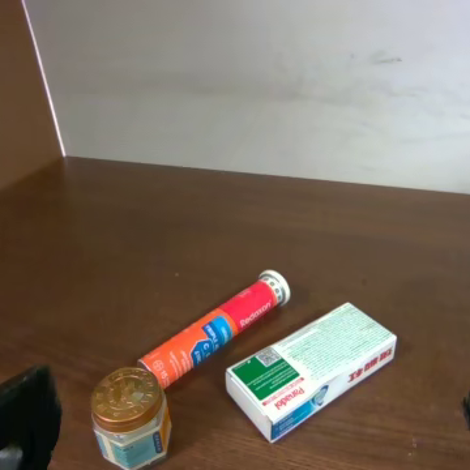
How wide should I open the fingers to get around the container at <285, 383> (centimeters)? about 5.2 centimeters
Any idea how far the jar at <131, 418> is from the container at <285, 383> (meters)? about 0.097 meters
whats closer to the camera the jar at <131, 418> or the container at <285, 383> the jar
